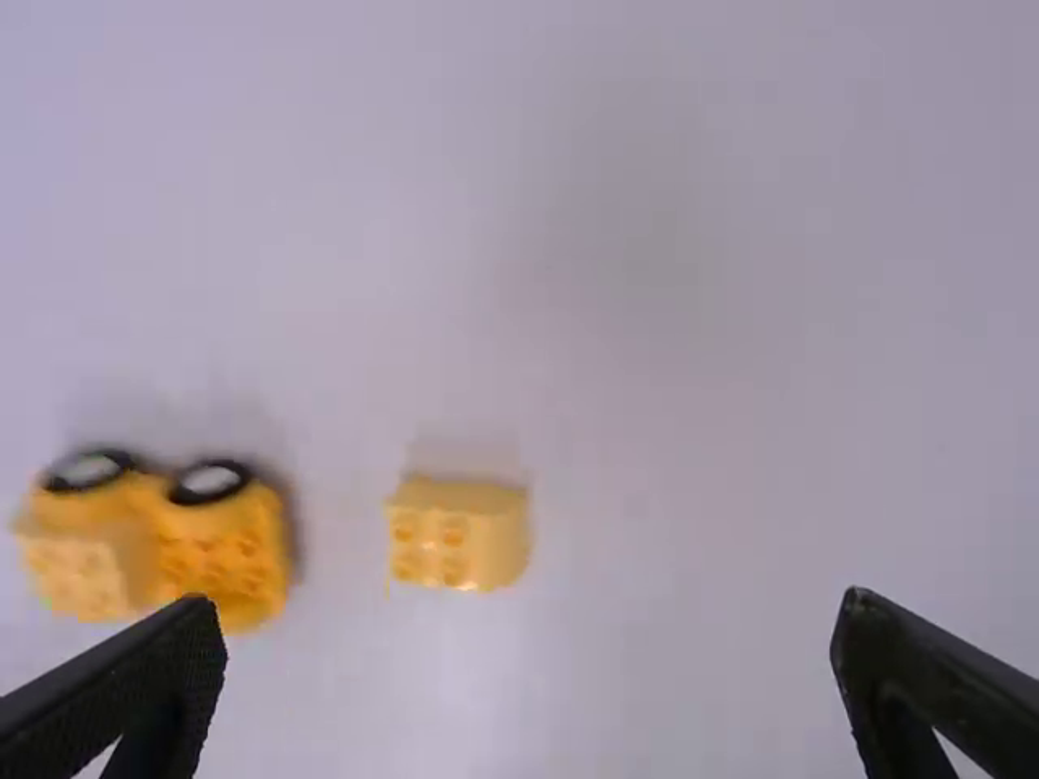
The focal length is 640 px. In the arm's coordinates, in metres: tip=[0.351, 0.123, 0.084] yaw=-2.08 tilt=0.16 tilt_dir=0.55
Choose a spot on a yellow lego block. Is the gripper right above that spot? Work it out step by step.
Yellow lego block: at (460, 534)
Going straight down, the gripper lands at: (577, 368)
Gap right in the picture ≈ -0.037 m
Gap up in the picture ≈ -0.054 m
Picture right, in the arm's axes = (cos(yaw), sin(yaw)) = (cos(-2.08), sin(-2.08)) = (-0.487, -0.873)
Picture up, in the arm's axes = (-sin(yaw), cos(yaw)) = (0.873, -0.487)
Move = gap right · picture right + gap up · picture up = -0.037 · (-0.487, -0.873) + (-0.054) · (0.873, -0.487) = (-0.029, 0.059) m
New position = tip + move = (0.351, 0.123) + (-0.029, 0.059) = (0.322, 0.182) m
Distance to move = √((-0.029)² + 0.059²) = 0.066 m
Lined up (within 0.02 m)? 0.066 ≥ 0.02, so no
